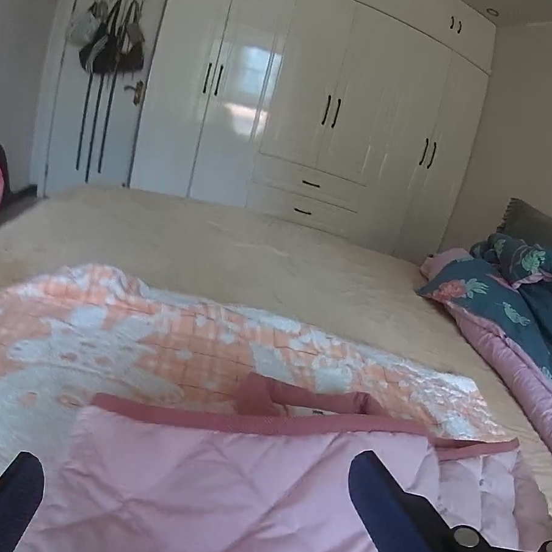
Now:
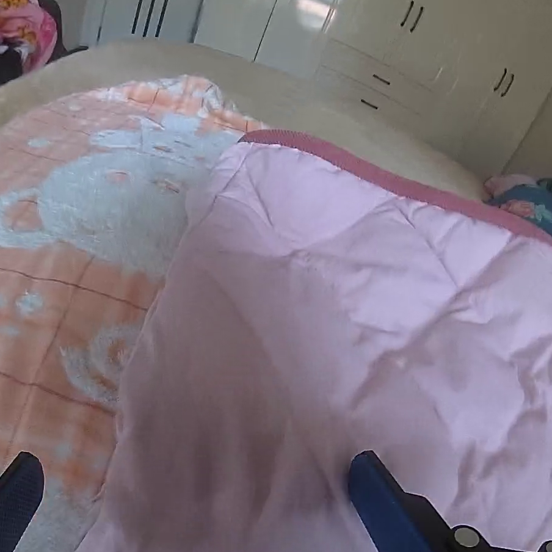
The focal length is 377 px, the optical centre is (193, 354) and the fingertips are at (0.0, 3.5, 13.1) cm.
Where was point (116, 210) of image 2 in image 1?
[26, 435]
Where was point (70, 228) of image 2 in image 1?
out of view
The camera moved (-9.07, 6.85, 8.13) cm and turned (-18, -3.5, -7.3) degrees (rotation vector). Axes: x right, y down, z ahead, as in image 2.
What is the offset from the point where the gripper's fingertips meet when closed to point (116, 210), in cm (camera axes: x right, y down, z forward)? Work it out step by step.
In image 1: (26, 435)
Lens distortion: too large to triangulate
Depth by eye: about 29.8 cm
Right of the camera: about -6.6 cm
Down from the camera: about -12.2 cm
Offset = (right, down, depth) - fingertips = (-6.6, -12.2, 29.8) - (0.0, 3.5, 13.1) = (-6.6, -15.7, 16.7) cm
Between the fingers? no
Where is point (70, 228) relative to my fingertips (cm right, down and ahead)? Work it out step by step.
In image 1: out of view, so can't triangulate
Depth by eye: about 27.0 cm
Right of the camera: about -9.6 cm
Down from the camera: about -9.8 cm
Offset = (right, down, depth) - fingertips = (-9.6, -9.8, 27.0) - (0.0, 3.5, 13.1) = (-9.6, -13.3, 13.9) cm
Between the fingers? no
